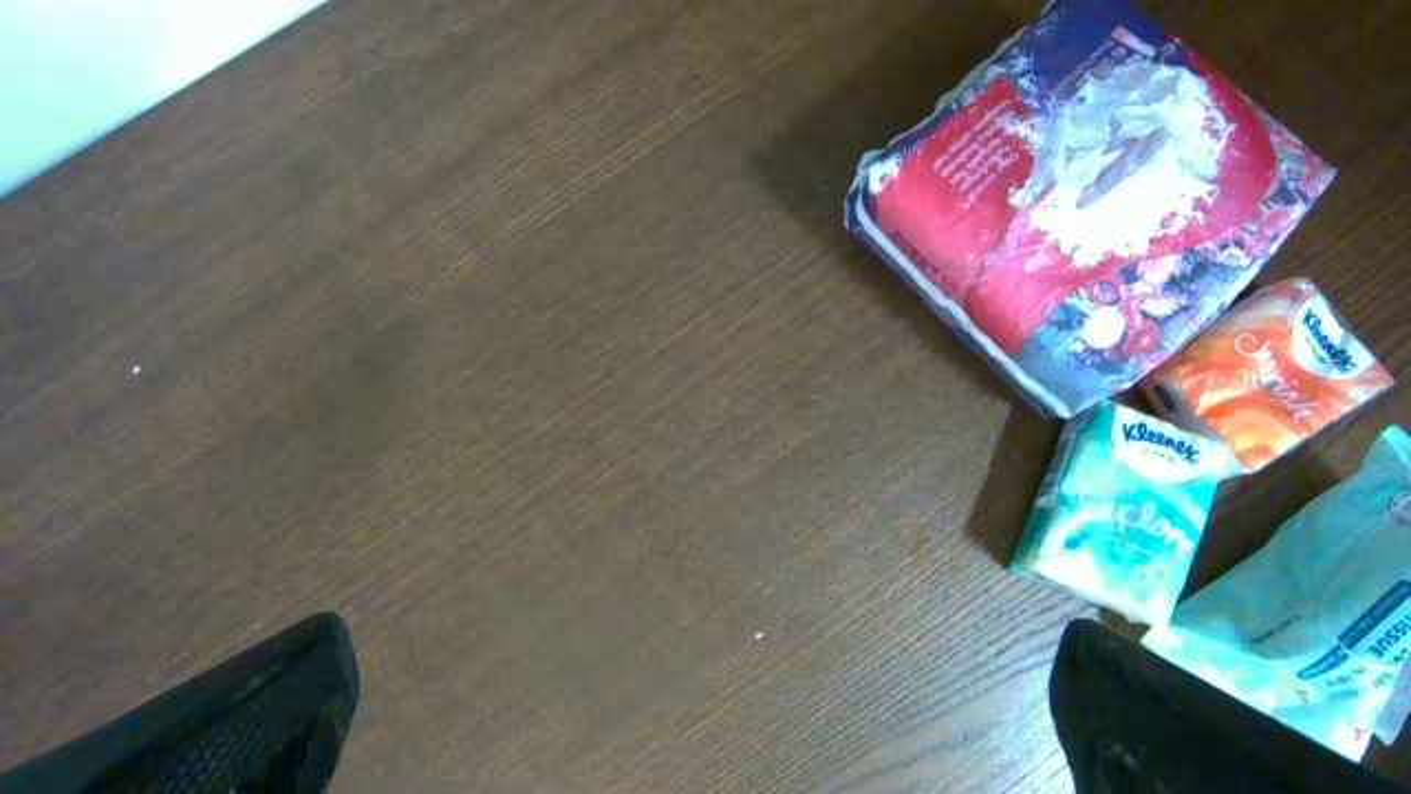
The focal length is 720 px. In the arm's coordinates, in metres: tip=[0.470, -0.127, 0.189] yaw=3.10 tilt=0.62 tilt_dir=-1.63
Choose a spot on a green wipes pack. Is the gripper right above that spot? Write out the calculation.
Green wipes pack: at (1114, 528)
Spot straight below the gripper: (694, 576)
Error right in the picture ≈ 0.155 m
Error up in the picture ≈ 0.020 m
Picture right, in the arm's axes = (cos(yaw), sin(yaw)) = (cos(3.10), sin(3.10)) = (-0.999, 0.042)
Picture up, in the arm's axes = (-sin(yaw), cos(yaw)) = (-0.042, -0.999)
Move = error right × picture right + error up × picture up = 0.155 × (-0.999, 0.042) + 0.020 × (-0.042, -0.999) = (-0.156, -0.013) m
Goal = tip + move = (0.470, -0.127) + (-0.156, -0.013) = (0.314, -0.140) m
Length of the move = √((-0.156)² + (-0.013)²) = 0.157 m
Lined up (within 0.02 m)? 0.157 ≥ 0.02, so no
